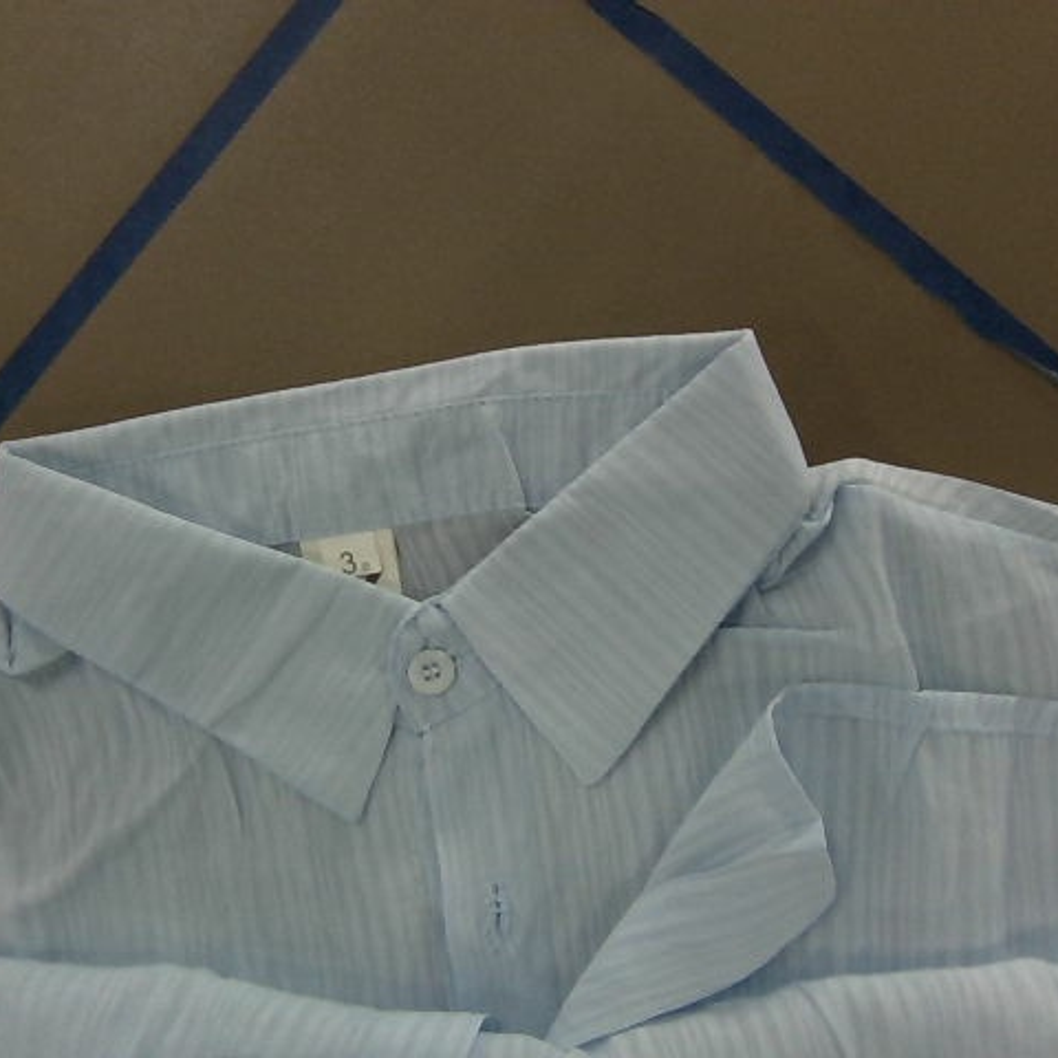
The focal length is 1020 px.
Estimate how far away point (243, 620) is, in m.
0.273
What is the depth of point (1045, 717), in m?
0.265
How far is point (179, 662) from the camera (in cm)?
27.4
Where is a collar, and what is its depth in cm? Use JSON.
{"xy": [649, 450], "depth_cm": 26.4}
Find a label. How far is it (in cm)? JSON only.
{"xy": [364, 556], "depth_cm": 27.2}
